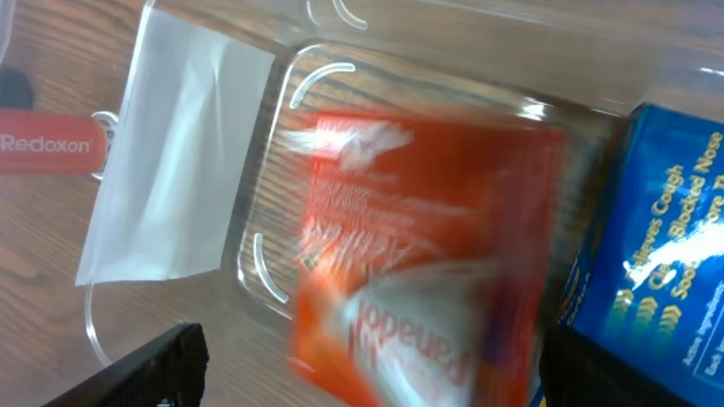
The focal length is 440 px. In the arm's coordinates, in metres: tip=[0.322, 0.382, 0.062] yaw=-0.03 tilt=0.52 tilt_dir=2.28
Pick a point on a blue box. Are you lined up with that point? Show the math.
Blue box: at (684, 295)
Spot straight below the gripper: (437, 274)
Gap right in the picture ≈ 0.066 m
Gap up in the picture ≈ 0.010 m (measured in the arm's xy plane; from this camera angle, the point appears below the landing spot)
Picture right, in the arm's axes = (cos(yaw), sin(yaw)) = (cos(-0.03), sin(-0.03)) = (1.000, -0.030)
Picture up, in the arm's axes = (-sin(yaw), cos(yaw)) = (0.030, 1.000)
Move = gap right × picture right + gap up × picture up = 0.066 × (1.000, -0.030) + 0.010 × (0.030, 1.000) = (0.066, 0.008) m
Target = tip + move = (0.322, 0.382) + (0.066, 0.008) = (0.388, 0.390) m
Distance to move = √(0.066² + 0.008²) = 0.066 m
Lined up (within 0.02 m)? 0.066 ≥ 0.02, so no
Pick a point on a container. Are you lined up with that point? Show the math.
Container: at (557, 35)
Spot straight below the gripper: (437, 274)
Gap right in the picture ≈ 0.039 m
Gap up in the picture ≈ 0.082 m
Picture right, in the arm's axes = (cos(yaw), sin(yaw)) = (cos(-0.03), sin(-0.03)) = (1.000, -0.030)
Picture up, in the arm's axes = (-sin(yaw), cos(yaw)) = (0.030, 1.000)
Move = gap right × picture right + gap up × picture up = 0.039 × (1.000, -0.030) + 0.082 × (0.030, 1.000) = (0.041, 0.081) m
Target = tip + move = (0.322, 0.382) + (0.041, 0.081) = (0.363, 0.463) m
Distance to move = √(0.041² + 0.081²) = 0.091 m
Lined up (within 0.02 m)? 0.091 ≥ 0.02, so no
